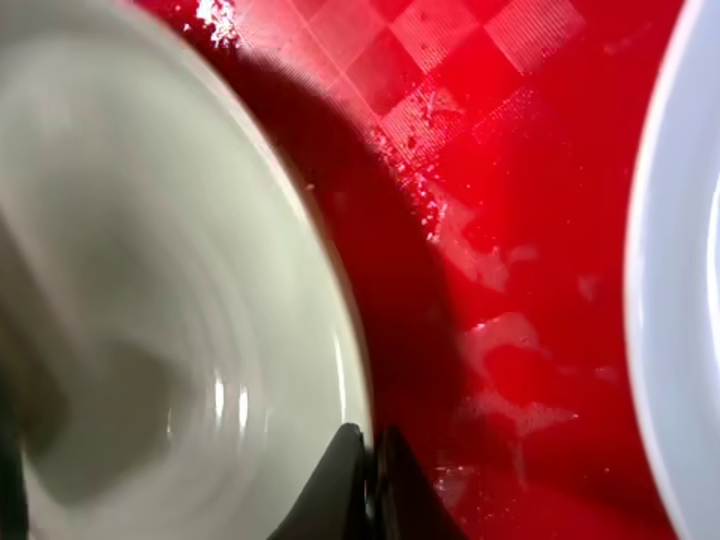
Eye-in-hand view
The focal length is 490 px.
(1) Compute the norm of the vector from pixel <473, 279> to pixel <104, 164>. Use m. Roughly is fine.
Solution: 0.09
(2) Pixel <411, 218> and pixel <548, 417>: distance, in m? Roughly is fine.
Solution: 0.05
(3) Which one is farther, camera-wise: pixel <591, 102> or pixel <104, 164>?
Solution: pixel <104, 164>
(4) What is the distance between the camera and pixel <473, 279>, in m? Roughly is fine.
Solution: 0.09
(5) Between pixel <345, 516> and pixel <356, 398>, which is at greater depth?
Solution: pixel <356, 398>
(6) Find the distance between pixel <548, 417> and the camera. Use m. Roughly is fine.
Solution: 0.09
